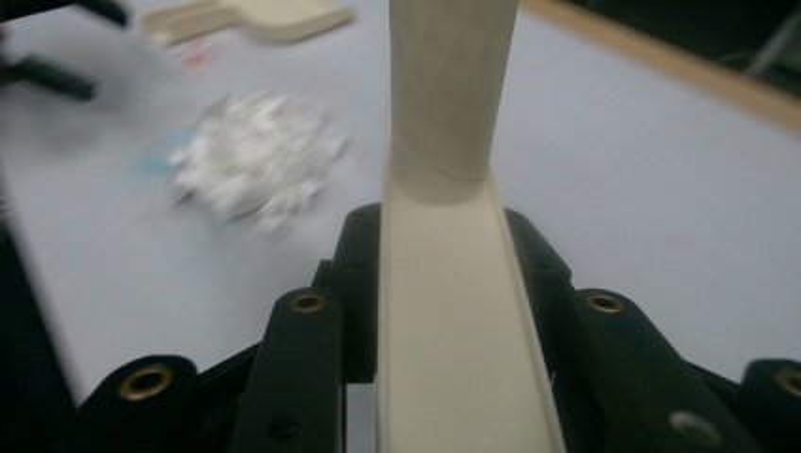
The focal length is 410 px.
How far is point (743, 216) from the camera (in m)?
0.279
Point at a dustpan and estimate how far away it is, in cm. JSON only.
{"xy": [284, 21], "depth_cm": 42.5}
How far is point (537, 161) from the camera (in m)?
0.306
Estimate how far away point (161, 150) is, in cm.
30.2
